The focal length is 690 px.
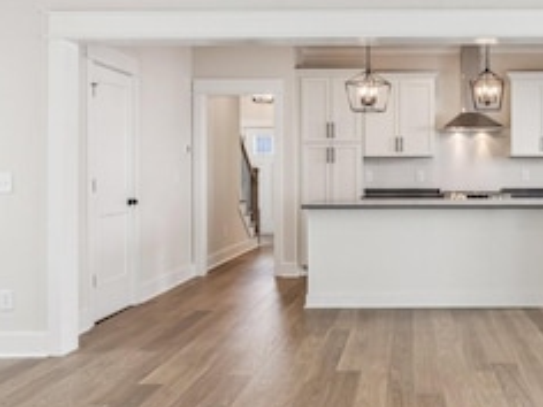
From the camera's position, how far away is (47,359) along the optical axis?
15.3 ft

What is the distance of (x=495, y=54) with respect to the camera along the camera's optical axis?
311 inches

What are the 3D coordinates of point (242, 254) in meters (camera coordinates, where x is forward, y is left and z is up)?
(10.18, 0.34, -0.72)

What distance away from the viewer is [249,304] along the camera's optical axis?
6257 mm

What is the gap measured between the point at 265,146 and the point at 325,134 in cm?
632

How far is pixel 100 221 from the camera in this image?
595cm

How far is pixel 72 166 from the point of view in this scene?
4.77 metres

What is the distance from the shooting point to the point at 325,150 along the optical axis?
26.4ft

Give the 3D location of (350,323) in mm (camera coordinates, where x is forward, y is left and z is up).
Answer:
(5290, -636, -917)

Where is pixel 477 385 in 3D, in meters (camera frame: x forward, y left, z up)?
(3.58, -1.11, -0.98)

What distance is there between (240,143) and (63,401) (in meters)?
7.19

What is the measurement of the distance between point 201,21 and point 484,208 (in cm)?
285

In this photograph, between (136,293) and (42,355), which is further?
(136,293)

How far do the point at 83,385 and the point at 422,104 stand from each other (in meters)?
5.34

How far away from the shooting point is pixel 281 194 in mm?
8004

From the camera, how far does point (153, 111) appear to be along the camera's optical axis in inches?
275

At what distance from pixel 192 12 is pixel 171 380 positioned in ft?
7.30

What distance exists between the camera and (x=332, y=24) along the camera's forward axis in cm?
427

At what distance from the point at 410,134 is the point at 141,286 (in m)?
3.51
